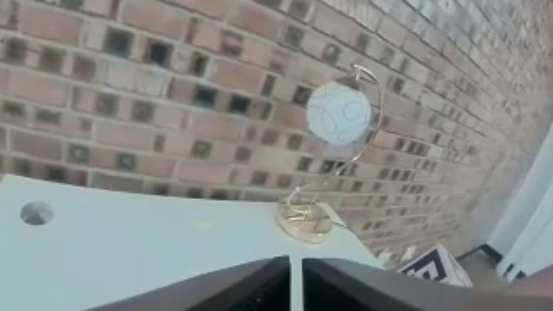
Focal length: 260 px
1. Edge to edge, how wide is the round white card at [339, 115]? (Unit: meters)
0.130 meters
